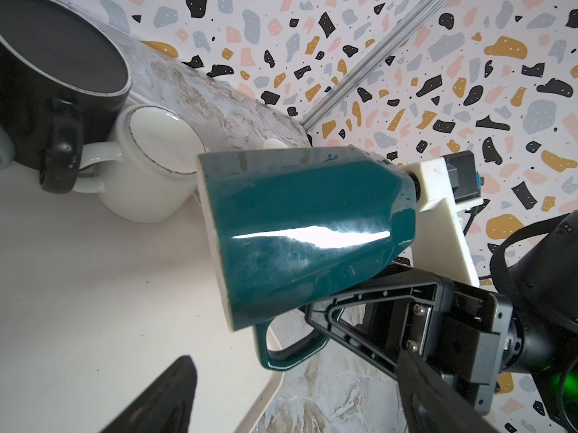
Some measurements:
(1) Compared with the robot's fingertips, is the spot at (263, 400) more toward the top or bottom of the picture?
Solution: The spot at (263, 400) is nearer the bottom of the picture than the robot's fingertips.
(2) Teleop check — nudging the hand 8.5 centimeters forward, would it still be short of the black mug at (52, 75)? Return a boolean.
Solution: True
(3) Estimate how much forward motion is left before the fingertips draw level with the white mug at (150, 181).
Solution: Ignoring sideways offset, the white mug at (150, 181) is ahead of the fingertips along the gripper's axis by 13.7 centimeters.
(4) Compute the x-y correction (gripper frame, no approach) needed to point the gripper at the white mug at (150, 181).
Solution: Aligning the claw with the white mug at (150, 181) in the end effector's frame takes 12.4 centimeters to the left and 2.8 centimeters up.
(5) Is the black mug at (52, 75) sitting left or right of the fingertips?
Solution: Aligning the TCP with the black mug at (52, 75) requires a shift to the left.
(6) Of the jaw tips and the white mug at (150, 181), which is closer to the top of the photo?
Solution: The white mug at (150, 181) is closer to the top edge than the jaw tips.
